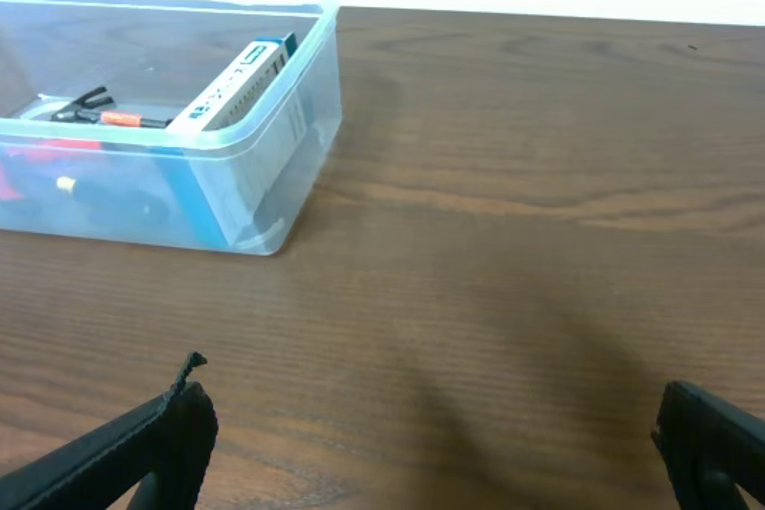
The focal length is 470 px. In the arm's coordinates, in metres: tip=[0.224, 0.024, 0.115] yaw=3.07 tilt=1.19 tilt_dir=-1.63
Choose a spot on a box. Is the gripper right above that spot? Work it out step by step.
Box: pixel (183, 189)
Spot straight below the gripper: below the picture
Error right in the picture ≈ -0.138 m
Error up in the picture ≈ 0.155 m
Picture right, in the arm's axes = (cos(yaw), sin(yaw)) = (cos(3.07), sin(3.07)) = (-0.997, 0.072)
Picture up, in the arm's axes = (-sin(yaw), cos(yaw)) = (-0.072, -0.997)
Move = error right × picture right + error up × picture up = -0.138 × (-0.997, 0.072) + 0.155 × (-0.072, -0.997) = (0.126, -0.164) m
New position = tip + move = (0.224, 0.024) + (0.126, -0.164) = (0.350, -0.140) m
Distance to move = √(0.126² + (-0.164)²) = 0.207 m
Lined up (within 0.02 m)? 0.207 ≥ 0.02, so no
